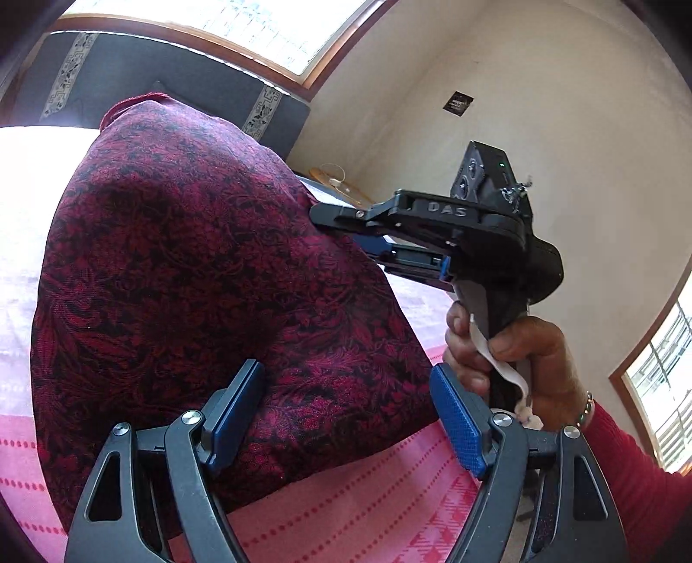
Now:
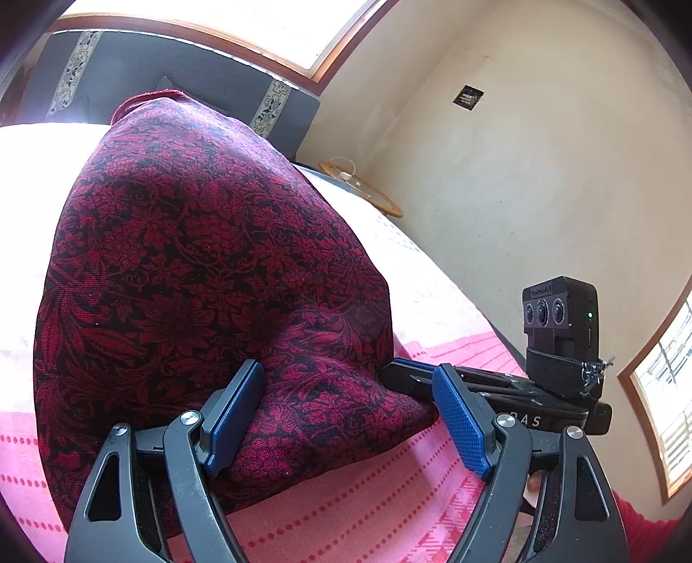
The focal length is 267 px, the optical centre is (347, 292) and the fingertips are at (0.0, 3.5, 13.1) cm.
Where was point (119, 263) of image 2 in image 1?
[107, 269]
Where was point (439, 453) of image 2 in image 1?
[428, 455]
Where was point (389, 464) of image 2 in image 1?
[378, 466]
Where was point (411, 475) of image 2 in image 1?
[401, 477]
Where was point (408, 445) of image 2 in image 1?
[397, 448]
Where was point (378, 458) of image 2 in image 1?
[368, 461]
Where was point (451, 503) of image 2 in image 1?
[442, 503]
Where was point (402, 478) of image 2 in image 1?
[392, 480]
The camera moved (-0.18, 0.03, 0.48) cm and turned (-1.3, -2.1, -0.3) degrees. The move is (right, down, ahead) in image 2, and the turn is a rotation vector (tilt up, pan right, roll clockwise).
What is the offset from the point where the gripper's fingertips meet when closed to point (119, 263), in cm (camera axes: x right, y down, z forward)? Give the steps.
Match in image 1: (107, 269)
Lens distortion: too large to triangulate
Depth by eye ≈ 8.0 cm
Right of the camera ≈ -9.4 cm
Down from the camera ≈ -1.2 cm
Offset = (right, down, depth) - fingertips = (-9.4, -1.2, 8.0) - (0.0, 3.5, 13.1) = (-9.4, -4.7, -5.1) cm
Between the fingers? no
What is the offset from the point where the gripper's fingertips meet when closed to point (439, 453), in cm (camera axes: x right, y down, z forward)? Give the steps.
Match in image 1: (428, 455)
Lens distortion: too large to triangulate
Depth by eye ≈ 18.0 cm
Right of the camera ≈ 7.6 cm
Down from the camera ≈ 13.1 cm
Offset = (right, down, depth) - fingertips = (7.6, 13.1, 18.0) - (0.0, 3.5, 13.1) = (7.6, 9.6, 4.9) cm
Between the fingers? no
